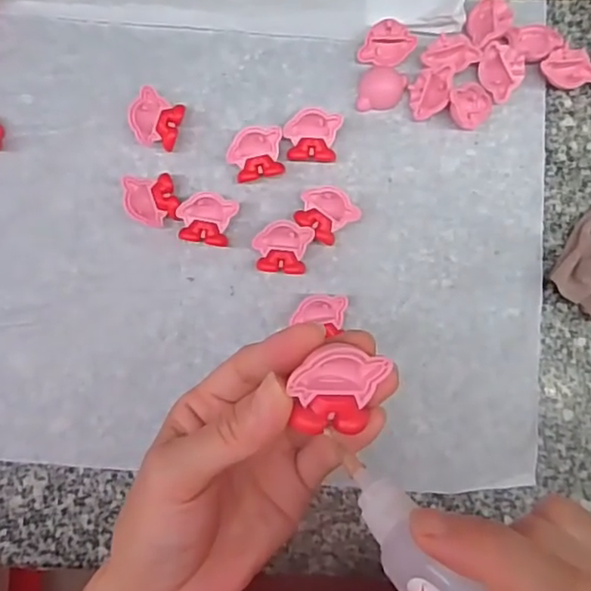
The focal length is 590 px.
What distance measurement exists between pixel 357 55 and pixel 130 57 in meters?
0.155

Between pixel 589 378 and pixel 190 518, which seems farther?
pixel 589 378

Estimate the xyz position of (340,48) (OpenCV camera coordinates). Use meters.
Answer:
(0.031, -0.169, 0.401)

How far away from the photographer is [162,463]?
0.700ft

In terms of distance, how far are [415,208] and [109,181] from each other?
20.6 centimetres

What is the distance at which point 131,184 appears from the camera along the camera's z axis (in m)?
0.380

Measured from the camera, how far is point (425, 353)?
383 millimetres

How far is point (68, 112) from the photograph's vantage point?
1.303 ft

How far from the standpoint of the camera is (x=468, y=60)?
1.273ft

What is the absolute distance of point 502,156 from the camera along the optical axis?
39.4 cm

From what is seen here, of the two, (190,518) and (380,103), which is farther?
(380,103)

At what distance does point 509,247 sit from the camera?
0.389m

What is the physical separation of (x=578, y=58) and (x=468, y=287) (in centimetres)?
16.8

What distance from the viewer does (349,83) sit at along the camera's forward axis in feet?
1.308

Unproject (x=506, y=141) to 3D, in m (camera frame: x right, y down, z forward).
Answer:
(0.142, -0.104, 0.395)

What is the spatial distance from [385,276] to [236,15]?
0.206 m

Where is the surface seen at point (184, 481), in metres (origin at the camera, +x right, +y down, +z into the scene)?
(-0.040, 0.067, 0.211)

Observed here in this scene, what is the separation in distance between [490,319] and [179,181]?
0.737 ft

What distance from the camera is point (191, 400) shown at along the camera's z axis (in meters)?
0.247

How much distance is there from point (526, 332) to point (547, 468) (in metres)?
0.088
